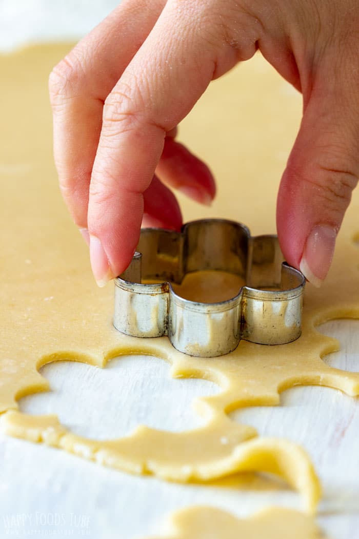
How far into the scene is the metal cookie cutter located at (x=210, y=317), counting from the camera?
Relative to the camera, the metal cookie cutter located at (x=210, y=317) sits at a depth of 254 millimeters.

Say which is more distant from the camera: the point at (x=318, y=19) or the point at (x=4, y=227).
Seen from the camera, of the point at (x=318, y=19) and the point at (x=4, y=227) the further one is the point at (x=4, y=227).

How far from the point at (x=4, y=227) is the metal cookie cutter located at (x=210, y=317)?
The Euclidean distance from the metal cookie cutter located at (x=210, y=317) to the point at (x=4, y=227) measures 97 millimeters.

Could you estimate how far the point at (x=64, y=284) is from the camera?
The distance from the camera to the point at (x=64, y=284) is 292 millimeters.

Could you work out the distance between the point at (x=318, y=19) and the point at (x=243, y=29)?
Going straight from the point at (x=318, y=19) to the point at (x=243, y=29) covers 20 millimeters.

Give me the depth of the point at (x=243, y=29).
The point at (x=243, y=29) sits 267 millimeters from the camera.

